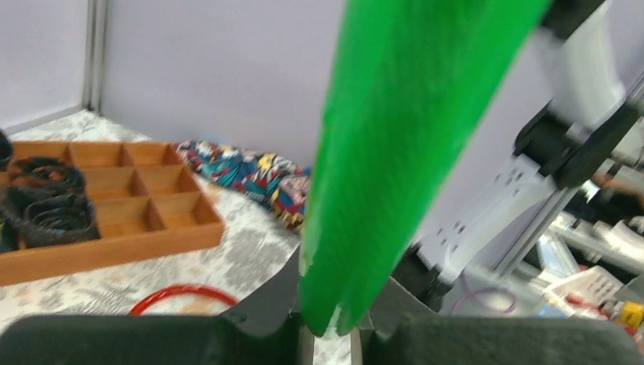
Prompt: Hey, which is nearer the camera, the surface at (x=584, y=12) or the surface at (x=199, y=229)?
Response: surface at (x=584, y=12)

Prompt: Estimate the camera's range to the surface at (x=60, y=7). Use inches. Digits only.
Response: 29.6

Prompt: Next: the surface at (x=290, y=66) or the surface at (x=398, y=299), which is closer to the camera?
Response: surface at (x=398, y=299)

